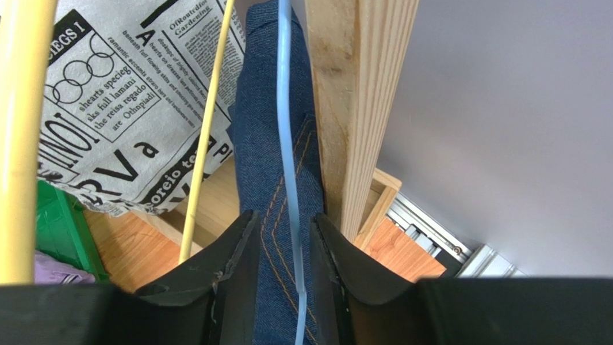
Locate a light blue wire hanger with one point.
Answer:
(287, 143)

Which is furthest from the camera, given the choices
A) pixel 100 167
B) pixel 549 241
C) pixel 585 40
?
pixel 549 241

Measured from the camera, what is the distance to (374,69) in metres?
0.122

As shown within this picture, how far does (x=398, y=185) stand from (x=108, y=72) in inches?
15.04

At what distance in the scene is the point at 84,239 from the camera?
1.708 feet

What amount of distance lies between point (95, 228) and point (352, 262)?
602 millimetres

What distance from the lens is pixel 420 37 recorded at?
0.313 meters

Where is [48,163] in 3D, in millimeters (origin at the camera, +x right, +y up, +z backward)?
(-196, 7, -267)

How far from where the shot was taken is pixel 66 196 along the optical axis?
546mm

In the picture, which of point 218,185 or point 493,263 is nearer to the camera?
point 493,263

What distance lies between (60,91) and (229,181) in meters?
0.347

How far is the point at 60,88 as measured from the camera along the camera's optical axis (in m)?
0.244

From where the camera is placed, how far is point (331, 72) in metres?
0.113

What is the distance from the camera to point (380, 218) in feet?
1.647

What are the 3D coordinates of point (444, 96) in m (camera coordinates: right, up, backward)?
(0.125, 0.069, -0.347)

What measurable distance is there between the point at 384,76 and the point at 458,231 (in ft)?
1.474

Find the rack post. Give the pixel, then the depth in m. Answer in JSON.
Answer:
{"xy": [356, 83], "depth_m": 0.114}

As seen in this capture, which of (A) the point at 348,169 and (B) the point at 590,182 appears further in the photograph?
(B) the point at 590,182

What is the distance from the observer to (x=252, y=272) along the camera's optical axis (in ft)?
0.377
